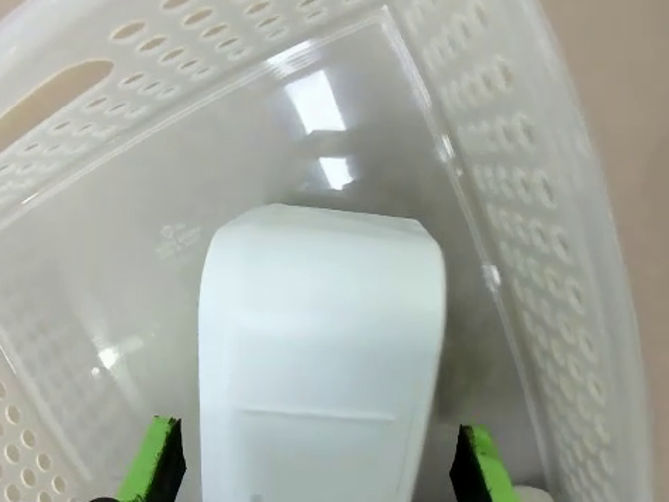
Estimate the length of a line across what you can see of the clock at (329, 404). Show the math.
True size ≈ 4.4 cm
Opposite edges: (200, 404), (431, 404)
Apparent size = 431 − 200 = 231 px
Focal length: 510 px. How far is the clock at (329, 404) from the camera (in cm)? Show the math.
Depth = focal length × true size ÷ apparent size = 510 × 4.4 ÷ 231 = 9.7 cm
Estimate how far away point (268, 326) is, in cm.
9.0
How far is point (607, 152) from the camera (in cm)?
14.6
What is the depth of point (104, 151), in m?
0.163
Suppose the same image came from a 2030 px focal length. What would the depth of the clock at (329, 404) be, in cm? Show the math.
Depth = focal length × true size ÷ apparent size = 2030 × 4.4 ÷ 231 = 38.7 cm
